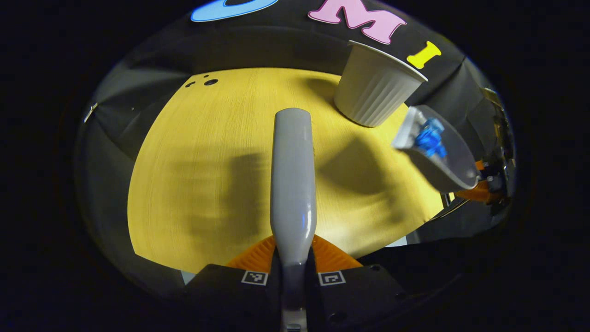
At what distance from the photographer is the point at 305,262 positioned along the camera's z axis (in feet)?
0.297

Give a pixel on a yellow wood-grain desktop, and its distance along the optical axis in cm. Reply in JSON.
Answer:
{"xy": [207, 162], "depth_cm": 23.0}

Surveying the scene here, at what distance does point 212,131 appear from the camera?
262mm

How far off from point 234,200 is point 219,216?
0.125 feet

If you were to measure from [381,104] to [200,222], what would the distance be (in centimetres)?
43.6

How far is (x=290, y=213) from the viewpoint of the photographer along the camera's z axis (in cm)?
9.9

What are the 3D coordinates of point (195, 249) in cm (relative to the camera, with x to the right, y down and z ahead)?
(-15.7, 14.5, 16.0)

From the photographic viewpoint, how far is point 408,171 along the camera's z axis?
30.7 cm

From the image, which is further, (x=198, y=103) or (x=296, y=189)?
(x=198, y=103)

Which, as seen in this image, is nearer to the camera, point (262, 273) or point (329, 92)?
point (262, 273)

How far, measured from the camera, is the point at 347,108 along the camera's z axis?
32.5 cm

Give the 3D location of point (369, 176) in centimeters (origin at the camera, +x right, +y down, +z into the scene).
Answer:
(15.3, 1.9, 27.4)

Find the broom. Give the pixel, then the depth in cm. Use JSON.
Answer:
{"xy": [292, 180], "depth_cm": 10.7}

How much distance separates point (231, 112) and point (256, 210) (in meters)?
0.250

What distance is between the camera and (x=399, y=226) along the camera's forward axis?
0.230 meters

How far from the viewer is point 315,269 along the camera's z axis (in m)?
0.076

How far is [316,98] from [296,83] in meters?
0.104

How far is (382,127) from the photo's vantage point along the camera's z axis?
36.6cm

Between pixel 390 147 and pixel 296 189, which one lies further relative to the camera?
pixel 390 147
